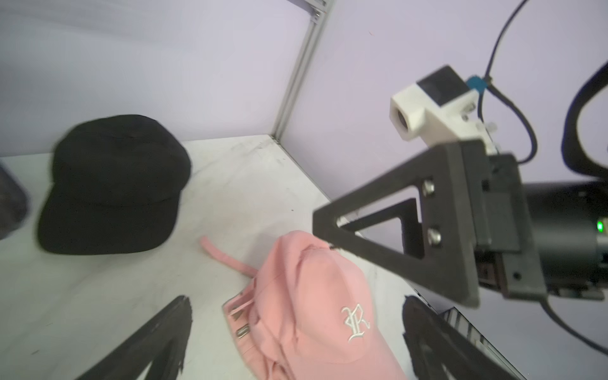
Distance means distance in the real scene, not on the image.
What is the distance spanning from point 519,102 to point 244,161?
0.614 m

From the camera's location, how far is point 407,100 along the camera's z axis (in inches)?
6.77

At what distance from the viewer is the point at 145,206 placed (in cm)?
37.2

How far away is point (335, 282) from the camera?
311mm

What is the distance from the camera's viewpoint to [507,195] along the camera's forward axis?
0.106m

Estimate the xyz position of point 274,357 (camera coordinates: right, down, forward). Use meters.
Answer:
(-0.036, 0.225, 0.301)

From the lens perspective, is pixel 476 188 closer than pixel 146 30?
Yes

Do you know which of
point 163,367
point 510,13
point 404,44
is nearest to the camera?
point 163,367

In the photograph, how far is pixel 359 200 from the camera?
0.422ft

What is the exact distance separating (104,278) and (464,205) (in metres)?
0.421

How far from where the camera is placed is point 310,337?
0.286 m

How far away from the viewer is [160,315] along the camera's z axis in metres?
0.079

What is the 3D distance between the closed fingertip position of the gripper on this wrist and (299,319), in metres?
0.223

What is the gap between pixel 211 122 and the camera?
59.8 centimetres

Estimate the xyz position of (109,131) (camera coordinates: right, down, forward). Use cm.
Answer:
(-32.4, -8.8, 36.2)

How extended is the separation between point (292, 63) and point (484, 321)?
82.8cm

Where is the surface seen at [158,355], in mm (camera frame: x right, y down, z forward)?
(-50, 56, 75)

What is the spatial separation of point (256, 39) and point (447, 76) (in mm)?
504

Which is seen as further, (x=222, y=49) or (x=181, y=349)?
(x=222, y=49)

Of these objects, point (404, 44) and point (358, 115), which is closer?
point (404, 44)

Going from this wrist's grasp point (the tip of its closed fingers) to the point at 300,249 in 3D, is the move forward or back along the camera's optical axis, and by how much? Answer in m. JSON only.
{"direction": "forward", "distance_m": 0.251}

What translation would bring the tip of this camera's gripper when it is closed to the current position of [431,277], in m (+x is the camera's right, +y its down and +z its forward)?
(0.063, -0.010, 0.007)

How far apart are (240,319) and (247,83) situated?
53.6cm

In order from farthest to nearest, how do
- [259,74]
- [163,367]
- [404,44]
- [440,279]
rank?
[259,74] > [404,44] > [440,279] > [163,367]

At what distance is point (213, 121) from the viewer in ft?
1.974

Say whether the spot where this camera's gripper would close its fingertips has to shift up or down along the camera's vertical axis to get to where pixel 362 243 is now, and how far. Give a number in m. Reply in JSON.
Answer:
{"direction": "up", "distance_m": 0.020}

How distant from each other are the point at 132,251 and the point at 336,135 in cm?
56.2
